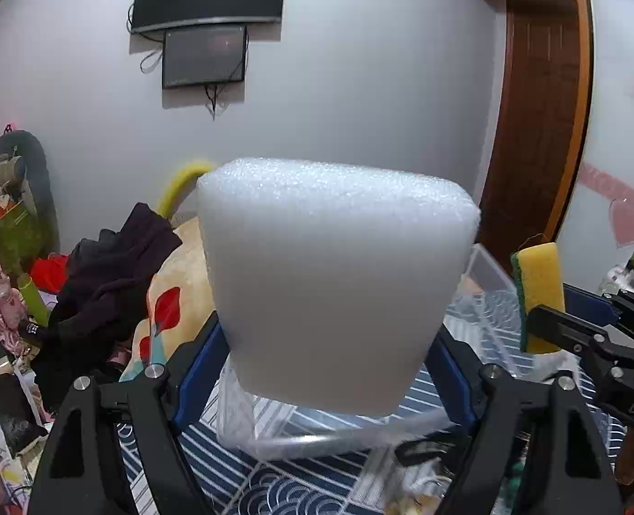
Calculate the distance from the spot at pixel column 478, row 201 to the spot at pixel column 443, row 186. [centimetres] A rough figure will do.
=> approx 244 cm
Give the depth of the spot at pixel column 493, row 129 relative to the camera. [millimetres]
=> Approximately 1710 mm.
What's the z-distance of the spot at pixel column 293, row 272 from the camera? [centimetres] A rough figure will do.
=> 8 cm.
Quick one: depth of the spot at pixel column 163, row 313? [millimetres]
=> About 467 mm from the camera.
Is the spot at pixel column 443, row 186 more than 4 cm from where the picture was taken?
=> yes
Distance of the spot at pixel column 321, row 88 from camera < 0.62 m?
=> no
